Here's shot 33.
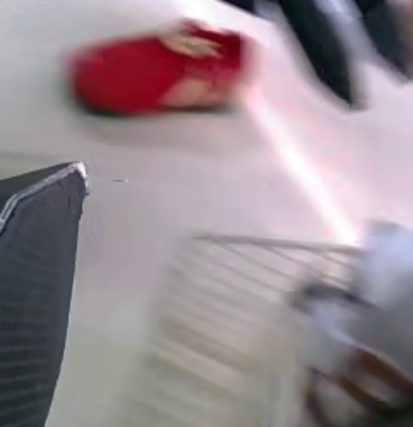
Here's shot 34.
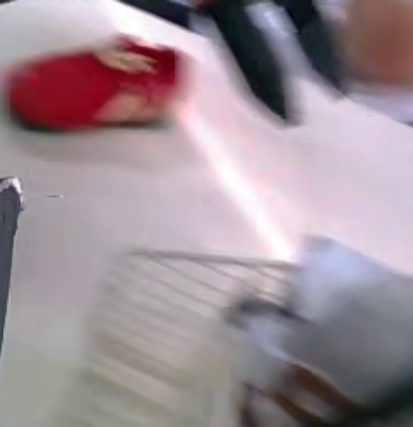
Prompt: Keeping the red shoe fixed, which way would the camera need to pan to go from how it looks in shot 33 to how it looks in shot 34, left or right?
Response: right

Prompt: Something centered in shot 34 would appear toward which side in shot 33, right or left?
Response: right

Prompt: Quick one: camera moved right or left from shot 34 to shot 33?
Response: left

